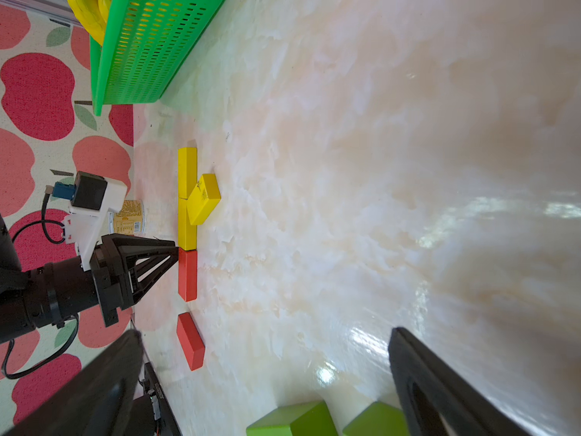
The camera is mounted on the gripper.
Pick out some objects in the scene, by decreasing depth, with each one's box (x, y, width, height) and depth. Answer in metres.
- red block: [178, 248, 20, 54]; 0.327 m
- yellow block: [178, 147, 20, 52]; 0.324 m
- red block: [177, 312, 28, 59]; 0.316 m
- yellow block: [187, 174, 34, 51]; 0.279 m

